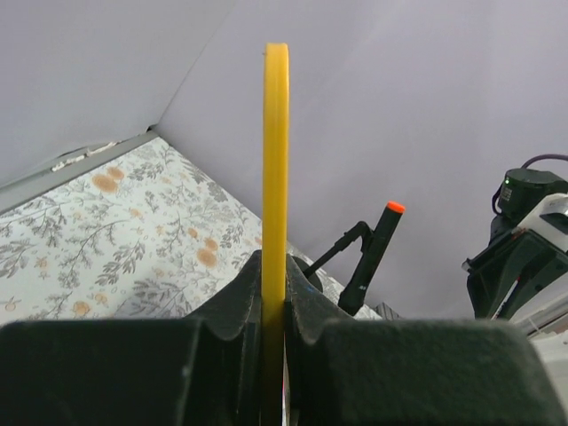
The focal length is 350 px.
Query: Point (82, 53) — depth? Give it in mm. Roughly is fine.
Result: 402
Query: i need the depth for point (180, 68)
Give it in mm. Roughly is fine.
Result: 710
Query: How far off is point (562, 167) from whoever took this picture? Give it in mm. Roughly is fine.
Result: 714
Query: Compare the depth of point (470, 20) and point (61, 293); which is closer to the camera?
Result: point (61, 293)
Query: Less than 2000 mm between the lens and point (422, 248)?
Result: yes
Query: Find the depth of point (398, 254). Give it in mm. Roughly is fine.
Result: 866
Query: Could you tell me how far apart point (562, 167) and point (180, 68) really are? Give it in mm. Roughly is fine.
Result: 815
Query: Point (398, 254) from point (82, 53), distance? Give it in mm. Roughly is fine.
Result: 761
